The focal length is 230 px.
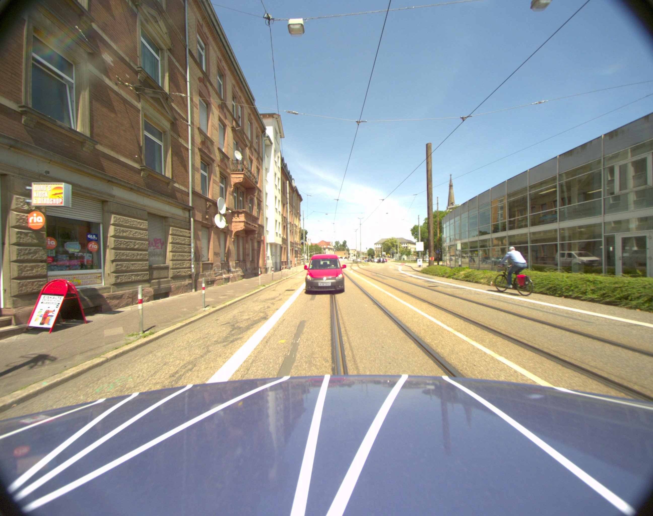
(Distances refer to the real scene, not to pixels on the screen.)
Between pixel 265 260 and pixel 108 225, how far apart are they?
16.5 m

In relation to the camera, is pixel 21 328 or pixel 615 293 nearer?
pixel 21 328

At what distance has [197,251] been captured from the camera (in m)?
11.4

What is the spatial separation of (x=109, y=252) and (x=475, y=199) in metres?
26.2

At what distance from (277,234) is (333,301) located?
19.3 m

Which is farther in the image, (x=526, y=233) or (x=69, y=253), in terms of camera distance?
(x=526, y=233)

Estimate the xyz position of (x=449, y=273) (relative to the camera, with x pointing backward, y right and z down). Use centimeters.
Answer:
(-1663, 886, 92)

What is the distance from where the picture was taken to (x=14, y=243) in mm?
4799

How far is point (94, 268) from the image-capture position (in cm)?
689

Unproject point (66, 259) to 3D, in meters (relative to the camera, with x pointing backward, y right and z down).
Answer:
(-6.07, -6.92, -0.03)

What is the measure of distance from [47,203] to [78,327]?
10.0ft

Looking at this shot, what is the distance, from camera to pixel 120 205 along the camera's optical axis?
23.9 ft

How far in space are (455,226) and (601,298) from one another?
22.0m

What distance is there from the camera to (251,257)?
20333 mm

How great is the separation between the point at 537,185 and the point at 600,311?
41.5ft

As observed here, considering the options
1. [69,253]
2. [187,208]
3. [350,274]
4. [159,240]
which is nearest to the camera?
[69,253]

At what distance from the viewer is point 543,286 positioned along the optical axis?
7.47 metres

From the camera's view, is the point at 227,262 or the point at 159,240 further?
the point at 227,262

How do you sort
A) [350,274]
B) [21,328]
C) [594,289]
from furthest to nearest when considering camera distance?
[350,274] → [594,289] → [21,328]

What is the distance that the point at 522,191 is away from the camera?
1673 centimetres

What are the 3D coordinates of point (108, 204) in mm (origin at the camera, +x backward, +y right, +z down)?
(-6914, -6615, -1673)

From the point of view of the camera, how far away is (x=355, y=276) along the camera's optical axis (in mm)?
19945

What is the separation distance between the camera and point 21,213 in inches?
194
